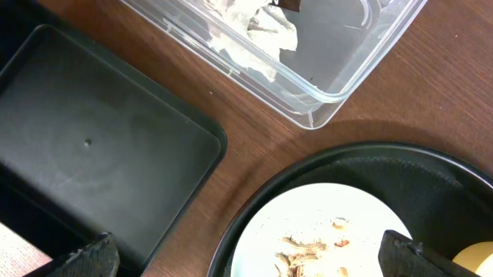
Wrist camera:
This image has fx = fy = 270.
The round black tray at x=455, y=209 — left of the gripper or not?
no
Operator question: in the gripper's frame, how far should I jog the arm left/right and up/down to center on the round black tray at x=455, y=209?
8.6 in to the right; 4.3 in down
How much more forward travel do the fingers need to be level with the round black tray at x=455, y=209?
6.4 in
